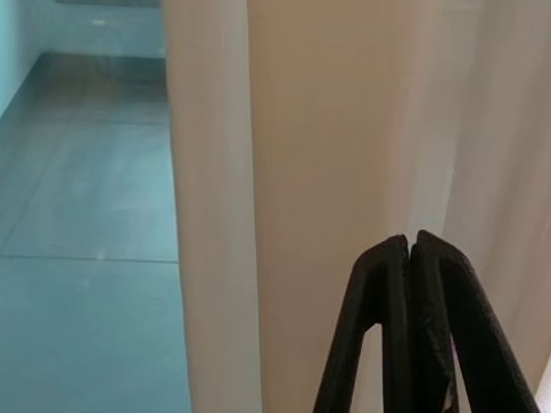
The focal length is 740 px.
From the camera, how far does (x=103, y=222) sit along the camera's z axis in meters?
1.63

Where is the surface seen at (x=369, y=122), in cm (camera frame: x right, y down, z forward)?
(5.3, -4.5, 41.0)

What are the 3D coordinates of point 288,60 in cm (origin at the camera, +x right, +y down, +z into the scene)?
(0.8, -7.3, 38.5)

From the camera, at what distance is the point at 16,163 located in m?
1.68

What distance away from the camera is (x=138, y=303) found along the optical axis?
57.14 inches

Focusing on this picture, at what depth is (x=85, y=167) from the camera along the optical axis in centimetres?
168.7

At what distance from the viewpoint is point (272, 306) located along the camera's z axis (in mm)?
480

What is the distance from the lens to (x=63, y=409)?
1243mm

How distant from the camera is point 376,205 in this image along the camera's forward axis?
441 mm

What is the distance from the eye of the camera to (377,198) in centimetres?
44.0

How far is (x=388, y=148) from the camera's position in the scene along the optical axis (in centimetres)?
42.1
